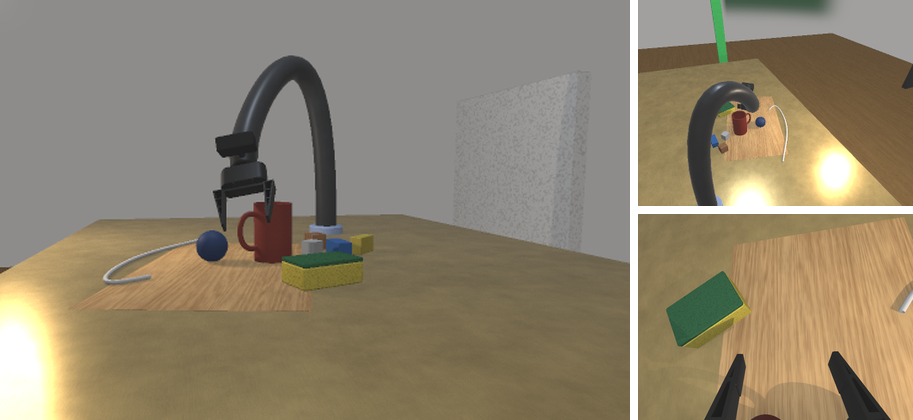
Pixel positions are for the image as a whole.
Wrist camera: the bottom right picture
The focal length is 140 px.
Going by depth from the camera, is the sponge seen at (707, 311) the nearer one relative to the spot at pixel (893, 219)?
a. Yes b. No
=> a
The spot at pixel (684, 260) vs the spot at pixel (751, 339), which is nearer the lens?
a. the spot at pixel (751, 339) b. the spot at pixel (684, 260)
=> a
What depth does the camera see the spot at pixel (864, 228) at?
a. 0.105 m b. 0.222 m
=> b
How much distance separates the camera from the spot at pixel (669, 363)?
a. 0.447 m b. 0.218 m
=> b
How far is the spot at pixel (904, 376) from where the picture was taken?
a. 0.155 m b. 0.088 m
=> a
What's the camera depth reading for the spot at pixel (826, 284)?
a. 0.137 m b. 0.206 m
=> b
how far is the sponge seen at (707, 311) from the spot at pixel (669, 363) in real life
a. 0.057 m b. 0.028 m c. 0.116 m
=> c
